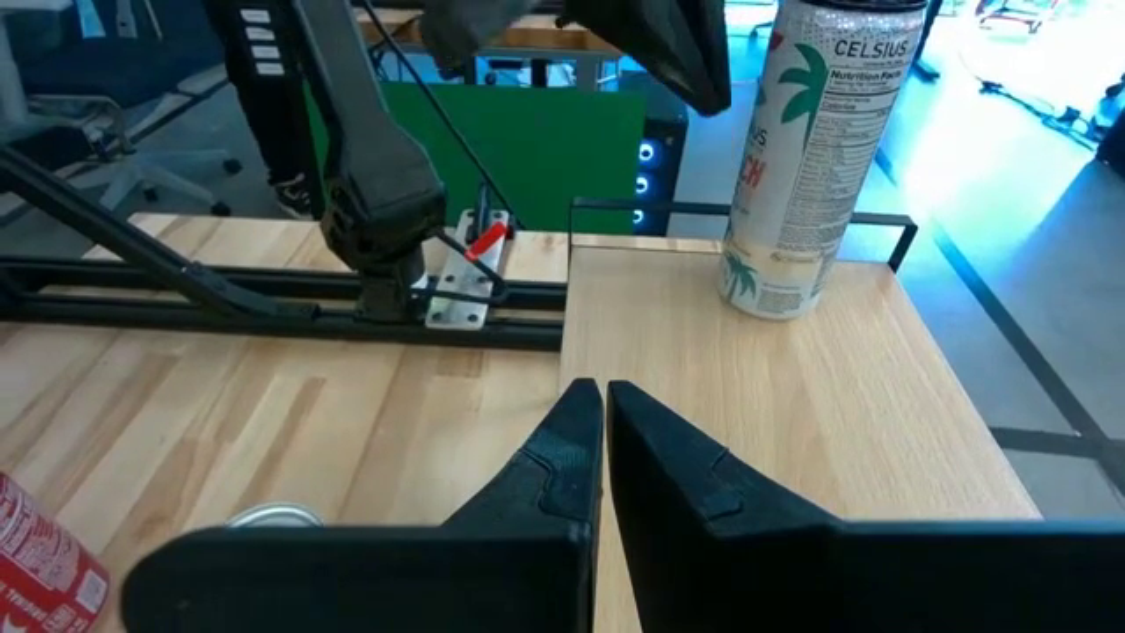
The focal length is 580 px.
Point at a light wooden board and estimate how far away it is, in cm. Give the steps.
Position in the image: (827, 392)
Opposite edges: (561, 373), (966, 397)
Span in pixels = √((966 − 561)² + (397 − 373)²) = 406 px
Real span ≈ 19.4 cm
Depth = focal length × real span / span in pixels = 580 × 19.4 / 406 = 27.7 cm
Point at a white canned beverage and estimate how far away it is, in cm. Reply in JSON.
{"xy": [841, 41], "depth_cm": 21.8}
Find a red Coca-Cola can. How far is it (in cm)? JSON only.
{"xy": [53, 577], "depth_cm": 29.4}
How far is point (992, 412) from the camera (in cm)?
151.4
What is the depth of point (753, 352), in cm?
29.3
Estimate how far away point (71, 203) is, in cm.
43.7
